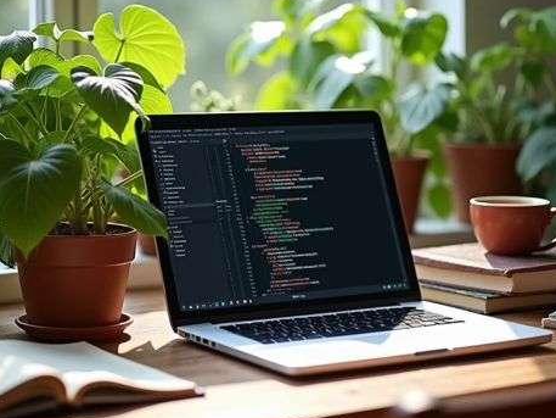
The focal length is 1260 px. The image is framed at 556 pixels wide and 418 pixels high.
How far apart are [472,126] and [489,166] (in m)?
0.13

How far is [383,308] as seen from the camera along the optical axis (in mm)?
1729

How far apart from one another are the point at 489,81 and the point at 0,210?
122 centimetres

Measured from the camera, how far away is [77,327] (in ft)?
5.19

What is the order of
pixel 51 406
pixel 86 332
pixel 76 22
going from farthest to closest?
pixel 76 22, pixel 86 332, pixel 51 406

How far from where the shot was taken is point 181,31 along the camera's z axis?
2335 mm

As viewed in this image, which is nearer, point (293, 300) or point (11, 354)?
point (11, 354)

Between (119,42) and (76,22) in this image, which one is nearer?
(119,42)

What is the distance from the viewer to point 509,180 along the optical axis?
7.68ft

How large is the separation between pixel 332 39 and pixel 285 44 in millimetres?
115

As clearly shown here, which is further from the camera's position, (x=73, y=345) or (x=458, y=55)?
(x=458, y=55)

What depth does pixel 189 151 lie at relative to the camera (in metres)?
1.67

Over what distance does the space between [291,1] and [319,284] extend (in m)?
0.73

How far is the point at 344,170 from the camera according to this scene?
1.79 m

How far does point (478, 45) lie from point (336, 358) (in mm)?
1148

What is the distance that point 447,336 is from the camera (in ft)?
5.14

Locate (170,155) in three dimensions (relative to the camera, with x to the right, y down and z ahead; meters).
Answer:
(-0.14, -0.07, 1.66)

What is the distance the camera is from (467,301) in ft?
5.88

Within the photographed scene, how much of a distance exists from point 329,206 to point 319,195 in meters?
0.02

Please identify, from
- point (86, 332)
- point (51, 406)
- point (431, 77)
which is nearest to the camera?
point (51, 406)

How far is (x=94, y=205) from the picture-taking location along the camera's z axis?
5.25 feet

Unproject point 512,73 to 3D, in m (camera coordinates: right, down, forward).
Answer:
(0.47, -0.27, 2.49)

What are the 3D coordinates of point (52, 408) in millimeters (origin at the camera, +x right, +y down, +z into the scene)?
(-226, 200, 1271)
